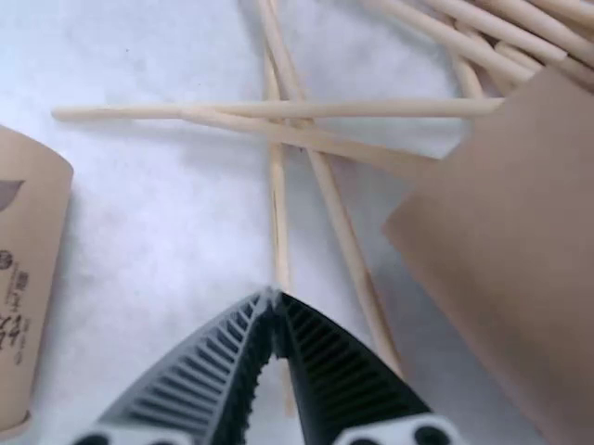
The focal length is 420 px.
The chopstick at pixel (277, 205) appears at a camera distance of 0.141 m.
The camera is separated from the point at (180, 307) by 0.143 m.
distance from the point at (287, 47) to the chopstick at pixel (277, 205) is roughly 0.054 m
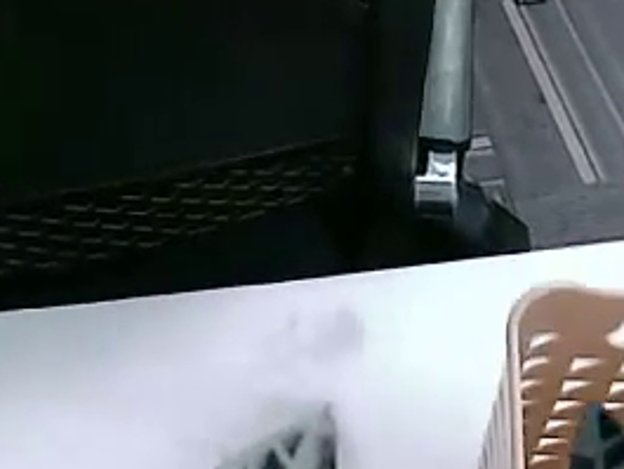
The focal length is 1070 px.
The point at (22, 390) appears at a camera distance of 0.446 m.
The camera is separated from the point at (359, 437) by 0.431 m.
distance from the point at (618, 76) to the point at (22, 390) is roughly 1.266 m
